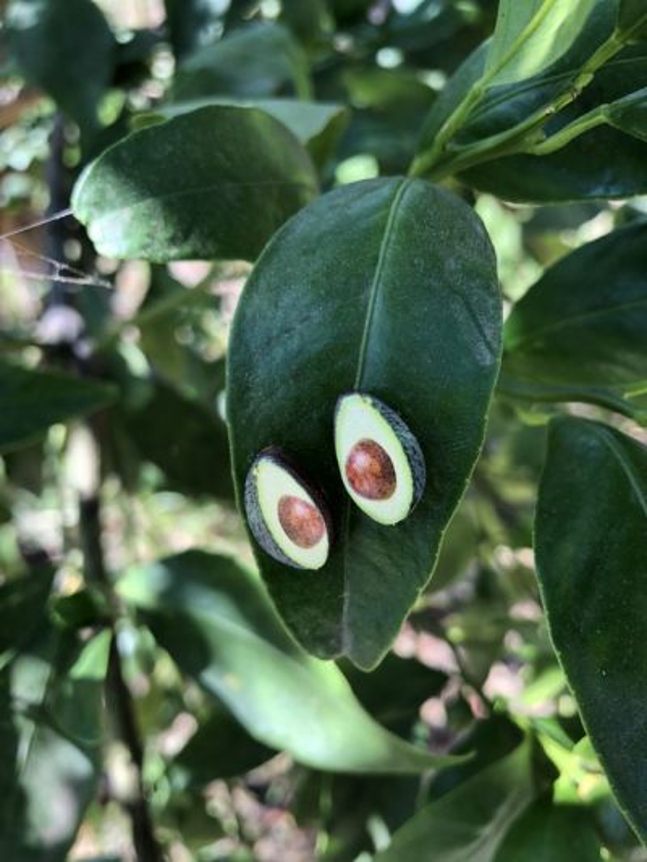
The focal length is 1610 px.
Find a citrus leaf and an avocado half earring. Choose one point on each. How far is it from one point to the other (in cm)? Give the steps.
Citrus leaf: pixel (384, 343), depth ≈ 23.9 cm
Avocado half earring: pixel (377, 458), depth ≈ 23.1 cm
Offset in the image plane ≈ 1.7 cm
Depth offset = 23.9 − 23.1 = 0.8 cm
Straight-line distance = √(offset in the image plane² + depth offset²) = √(1.7² + 0.8²) = 1.9 cm
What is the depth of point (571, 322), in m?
0.301
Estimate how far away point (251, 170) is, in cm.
27.8
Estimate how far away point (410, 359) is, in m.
0.237
